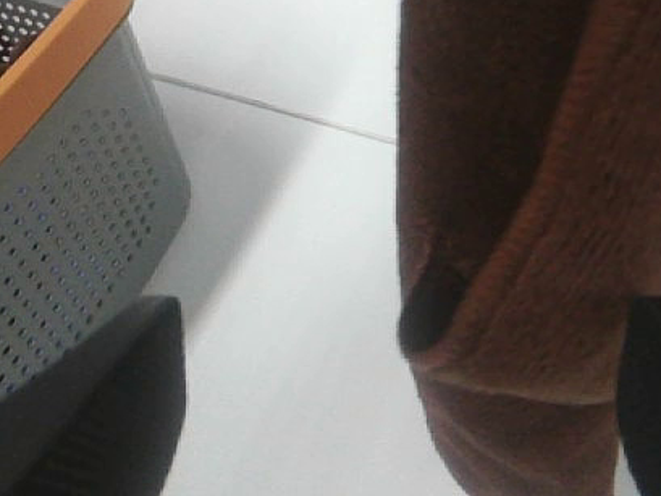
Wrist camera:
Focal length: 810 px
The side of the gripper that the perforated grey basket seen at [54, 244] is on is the left.
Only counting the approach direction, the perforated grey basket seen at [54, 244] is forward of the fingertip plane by 25.4cm.
